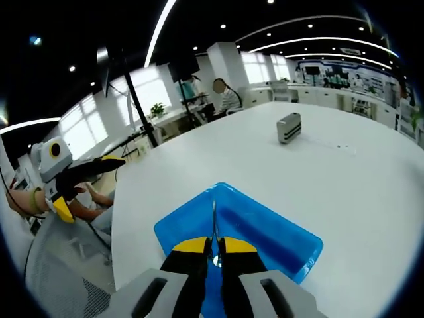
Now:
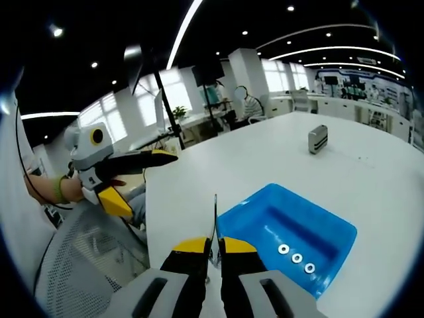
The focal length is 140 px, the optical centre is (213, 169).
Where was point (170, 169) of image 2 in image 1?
[140, 168]
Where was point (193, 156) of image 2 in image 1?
[163, 154]
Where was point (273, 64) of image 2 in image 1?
[253, 56]
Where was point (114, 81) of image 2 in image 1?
[92, 83]
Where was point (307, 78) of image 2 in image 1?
[287, 69]
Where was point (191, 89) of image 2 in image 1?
[169, 85]
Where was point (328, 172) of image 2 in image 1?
[299, 164]
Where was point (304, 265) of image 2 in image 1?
hidden
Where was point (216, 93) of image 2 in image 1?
[193, 88]
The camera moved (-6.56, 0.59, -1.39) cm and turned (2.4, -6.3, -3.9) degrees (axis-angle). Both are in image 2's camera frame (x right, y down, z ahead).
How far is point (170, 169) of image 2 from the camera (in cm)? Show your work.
In image 1: (140, 168)
Lens distortion: too large to triangulate
Depth ≈ 53.9 cm
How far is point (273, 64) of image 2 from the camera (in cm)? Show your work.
In image 1: (253, 56)
Lens distortion: too large to triangulate
Depth ≈ 392.8 cm
